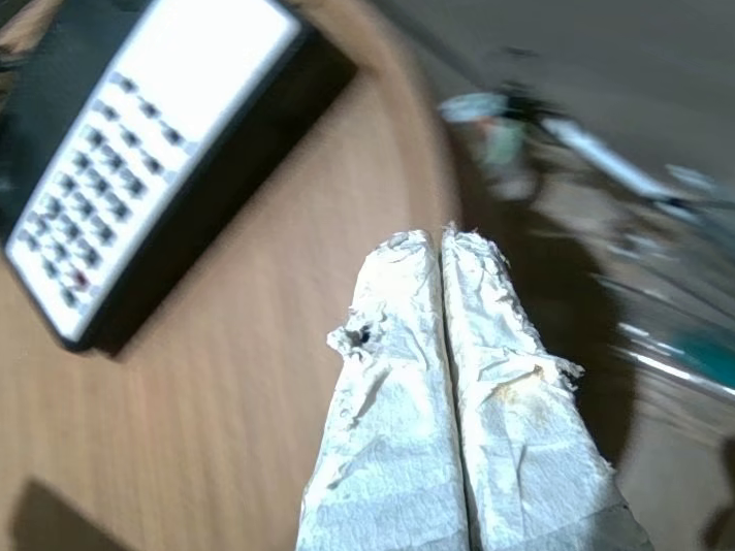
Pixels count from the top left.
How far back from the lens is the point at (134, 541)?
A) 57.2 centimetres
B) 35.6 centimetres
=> B
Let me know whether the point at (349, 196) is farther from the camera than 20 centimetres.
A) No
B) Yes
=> B
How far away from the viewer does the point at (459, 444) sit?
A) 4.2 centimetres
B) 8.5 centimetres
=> B
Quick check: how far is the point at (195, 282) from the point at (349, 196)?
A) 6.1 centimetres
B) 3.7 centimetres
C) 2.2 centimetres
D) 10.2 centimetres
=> D
